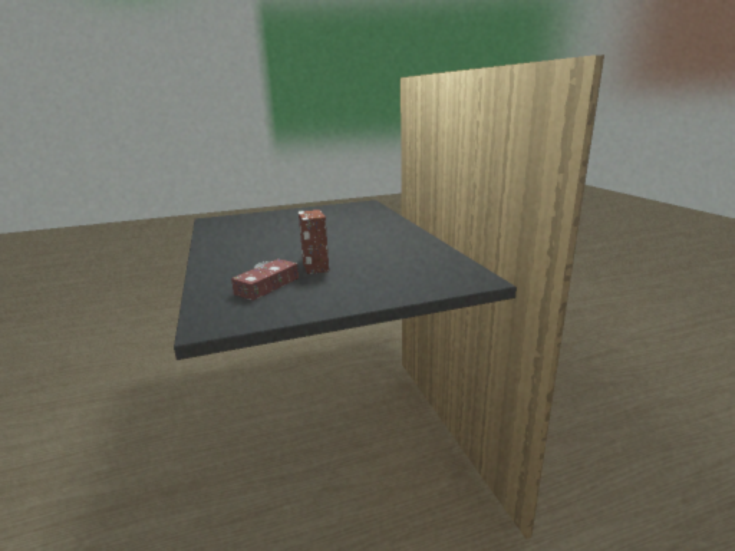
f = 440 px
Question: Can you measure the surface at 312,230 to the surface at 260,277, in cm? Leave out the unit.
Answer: 17.2

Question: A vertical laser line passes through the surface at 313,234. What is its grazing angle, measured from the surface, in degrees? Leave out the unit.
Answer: 0

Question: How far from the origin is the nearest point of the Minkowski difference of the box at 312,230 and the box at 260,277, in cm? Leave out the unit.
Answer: 3.1

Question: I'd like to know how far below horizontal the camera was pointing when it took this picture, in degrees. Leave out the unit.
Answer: 22

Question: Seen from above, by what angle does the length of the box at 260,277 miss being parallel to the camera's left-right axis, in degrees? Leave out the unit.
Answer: 56

